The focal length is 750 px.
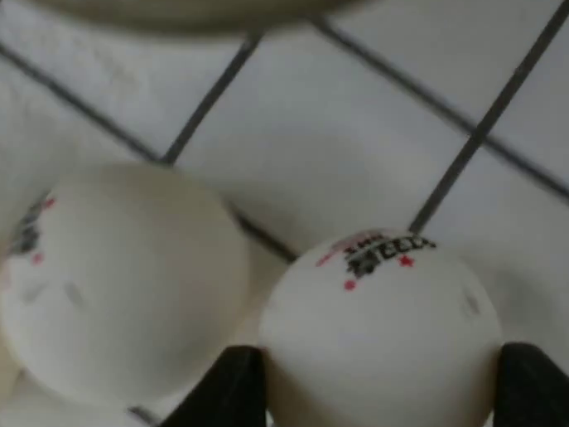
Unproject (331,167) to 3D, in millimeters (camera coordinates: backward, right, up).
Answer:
(-145, 9, 9)

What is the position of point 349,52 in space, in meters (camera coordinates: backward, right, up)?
(-0.146, 0.013, 0.032)

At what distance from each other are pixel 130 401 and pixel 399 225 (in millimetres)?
57

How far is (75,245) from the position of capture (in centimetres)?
11.3

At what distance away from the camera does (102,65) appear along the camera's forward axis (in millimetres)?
153

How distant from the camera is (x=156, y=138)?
0.494ft

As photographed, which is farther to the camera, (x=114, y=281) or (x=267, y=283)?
(x=267, y=283)

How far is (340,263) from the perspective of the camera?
0.387 feet

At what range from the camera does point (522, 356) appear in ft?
0.35

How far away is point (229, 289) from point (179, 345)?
11mm

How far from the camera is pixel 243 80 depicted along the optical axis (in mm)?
149

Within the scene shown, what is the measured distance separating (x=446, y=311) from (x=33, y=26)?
0.10 meters

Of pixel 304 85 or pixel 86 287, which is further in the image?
pixel 304 85

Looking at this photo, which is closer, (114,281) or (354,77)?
(114,281)

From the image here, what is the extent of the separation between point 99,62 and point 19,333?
0.06 metres

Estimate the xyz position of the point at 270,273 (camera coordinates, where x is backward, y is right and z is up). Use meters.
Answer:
(-0.145, -0.003, -0.011)

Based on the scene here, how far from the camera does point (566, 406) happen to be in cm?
9.1

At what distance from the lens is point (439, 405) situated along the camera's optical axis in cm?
10.5

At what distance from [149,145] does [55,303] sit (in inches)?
1.84

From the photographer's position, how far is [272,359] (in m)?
0.12

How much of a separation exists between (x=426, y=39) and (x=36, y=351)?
0.292 ft
